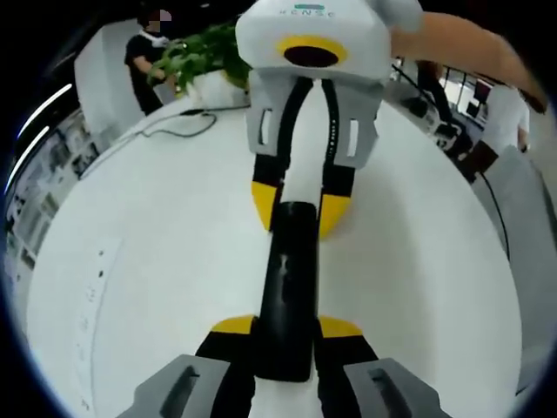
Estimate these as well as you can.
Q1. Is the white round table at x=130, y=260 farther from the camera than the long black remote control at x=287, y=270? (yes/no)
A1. Yes.

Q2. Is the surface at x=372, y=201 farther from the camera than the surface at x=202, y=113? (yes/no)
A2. No.

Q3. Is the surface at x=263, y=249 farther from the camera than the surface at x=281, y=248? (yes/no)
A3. Yes.

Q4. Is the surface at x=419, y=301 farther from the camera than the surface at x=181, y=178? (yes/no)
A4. No.

